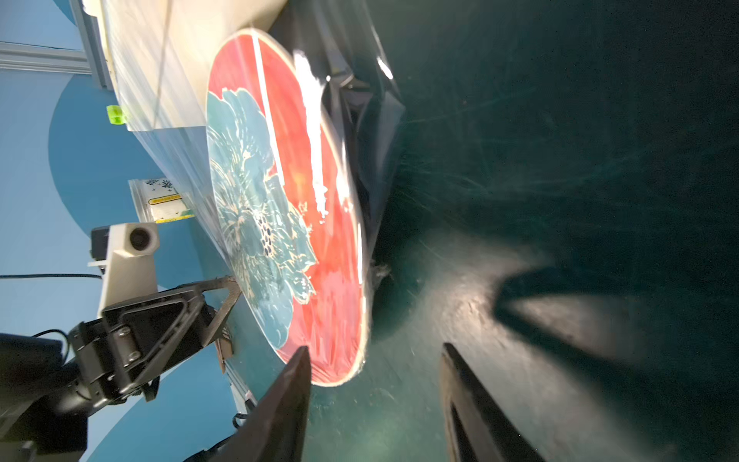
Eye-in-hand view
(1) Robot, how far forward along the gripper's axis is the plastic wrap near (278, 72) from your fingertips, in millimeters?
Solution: 65 mm
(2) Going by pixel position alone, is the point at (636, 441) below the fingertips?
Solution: yes
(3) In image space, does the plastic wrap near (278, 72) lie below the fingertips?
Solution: no
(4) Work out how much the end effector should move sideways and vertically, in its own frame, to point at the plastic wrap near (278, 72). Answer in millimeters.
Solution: left: 40 mm / up: 92 mm
